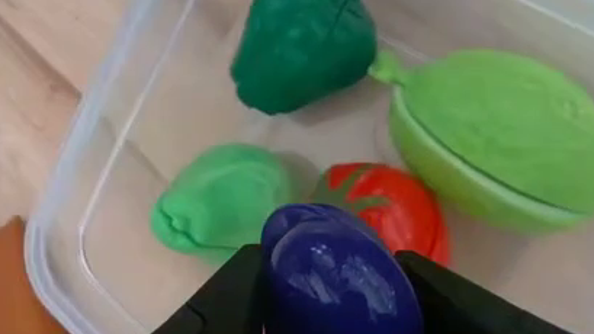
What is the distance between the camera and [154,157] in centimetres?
23.1

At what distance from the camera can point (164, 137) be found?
0.230 m

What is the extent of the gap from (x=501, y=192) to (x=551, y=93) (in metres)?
0.031

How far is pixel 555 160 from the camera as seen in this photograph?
0.423ft

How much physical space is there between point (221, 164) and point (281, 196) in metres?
0.024

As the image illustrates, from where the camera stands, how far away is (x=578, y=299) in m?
0.164

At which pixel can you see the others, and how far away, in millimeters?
[307, 37], 154 millimeters

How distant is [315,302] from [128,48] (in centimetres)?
20.1

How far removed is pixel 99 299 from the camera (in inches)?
9.55

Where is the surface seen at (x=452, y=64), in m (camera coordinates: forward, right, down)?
(0.145, 0.047, -0.031)

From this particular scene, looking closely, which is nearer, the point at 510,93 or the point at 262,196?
the point at 510,93

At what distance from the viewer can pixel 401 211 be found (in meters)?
0.140

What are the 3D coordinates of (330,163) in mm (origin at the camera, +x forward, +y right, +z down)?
(197, 14, -1)

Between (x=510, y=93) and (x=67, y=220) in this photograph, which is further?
(x=67, y=220)

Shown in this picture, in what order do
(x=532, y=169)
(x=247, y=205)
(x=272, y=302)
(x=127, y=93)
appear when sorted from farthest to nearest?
(x=127, y=93)
(x=247, y=205)
(x=532, y=169)
(x=272, y=302)

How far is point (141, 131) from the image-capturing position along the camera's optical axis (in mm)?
236

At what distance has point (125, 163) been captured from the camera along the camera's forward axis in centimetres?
23.9

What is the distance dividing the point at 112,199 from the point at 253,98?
11.2 cm

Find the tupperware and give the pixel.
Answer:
(96,143)
